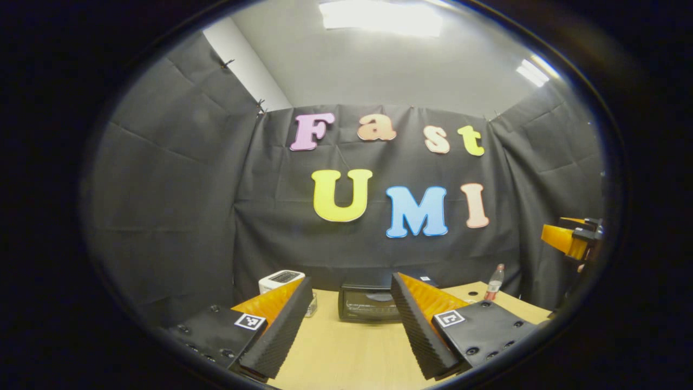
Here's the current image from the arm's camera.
1. What depth would a depth sensor at the camera report for the spot at 463,176? No need to be exact.
93 centimetres
2. Which object lies further away from the lens, the spot at 401,153 or the spot at 388,251?
the spot at 401,153
3. Looking at this photo, what's the depth of the spot at 228,93? No need to be exact.
77 centimetres
4. Which is more close to camera, the spot at 407,298 or the spot at 296,170?
the spot at 407,298
5. What is the depth value of the spot at 323,247? No need to be exact.
91 centimetres
